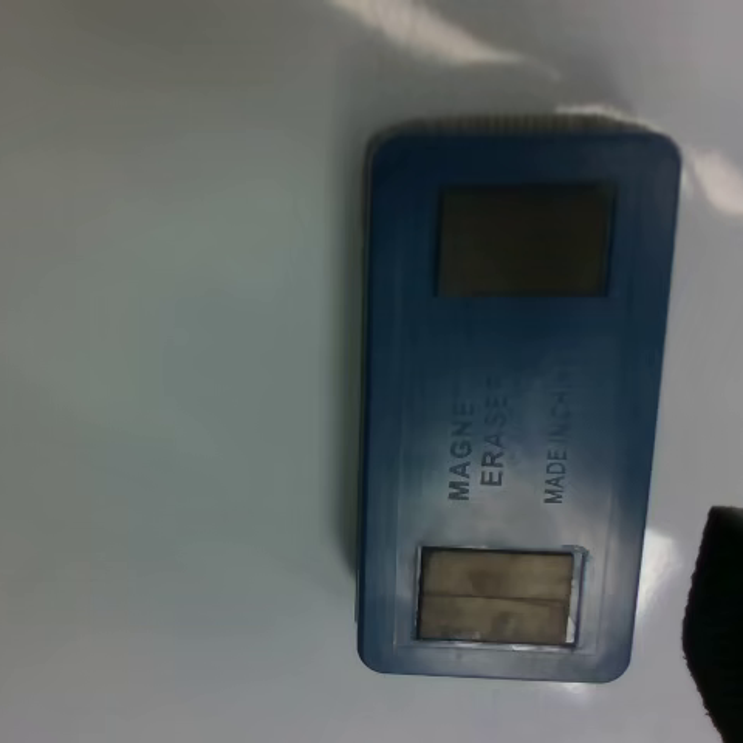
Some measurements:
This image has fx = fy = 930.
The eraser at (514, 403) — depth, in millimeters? The depth is 177 millimeters.
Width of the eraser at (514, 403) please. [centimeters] Roughly 5.4 centimeters.
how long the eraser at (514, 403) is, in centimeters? Around 11.2 centimeters long.
